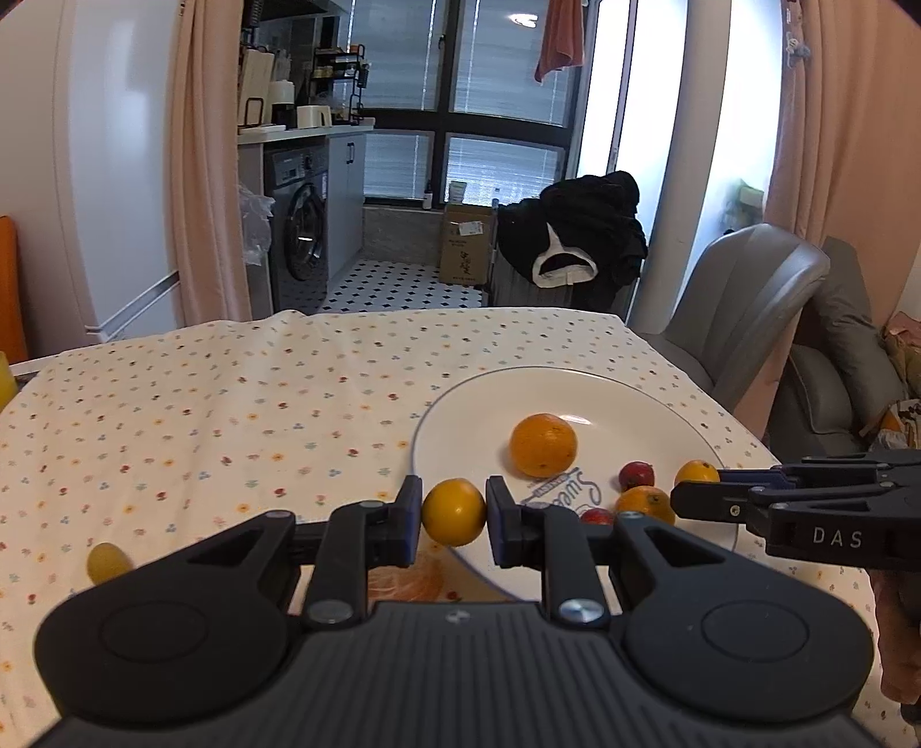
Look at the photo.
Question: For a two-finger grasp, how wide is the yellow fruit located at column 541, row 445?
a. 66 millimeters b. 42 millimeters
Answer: b

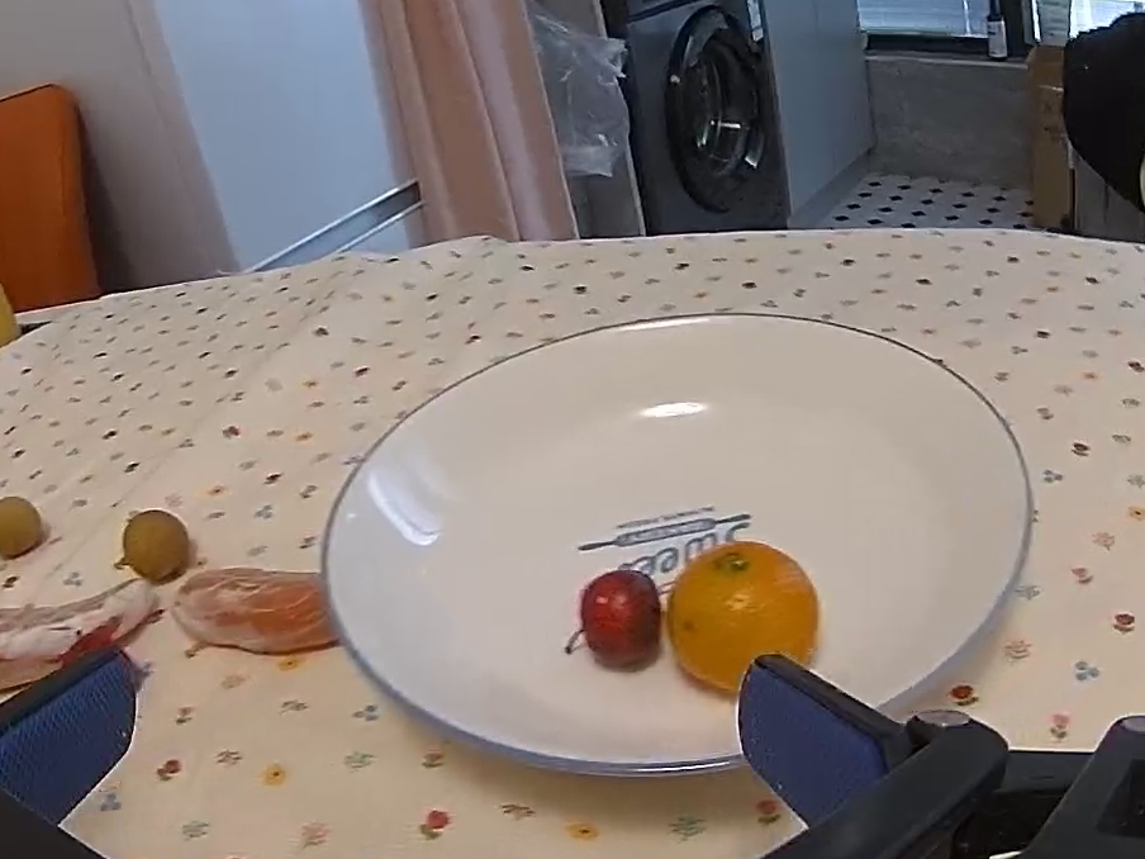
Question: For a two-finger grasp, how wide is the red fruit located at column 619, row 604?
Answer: 22 millimeters

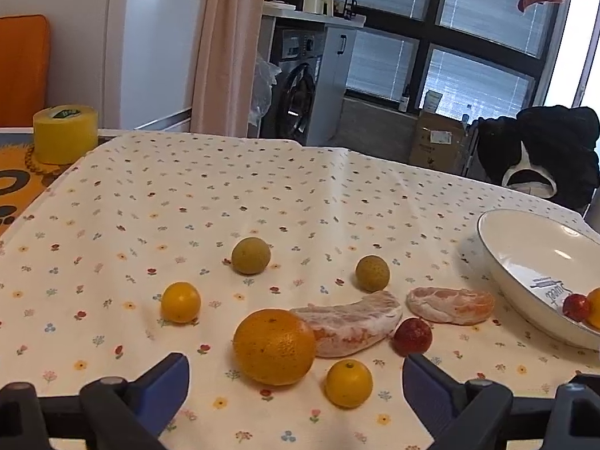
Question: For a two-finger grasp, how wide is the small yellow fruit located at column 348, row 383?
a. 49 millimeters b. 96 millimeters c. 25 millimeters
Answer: c

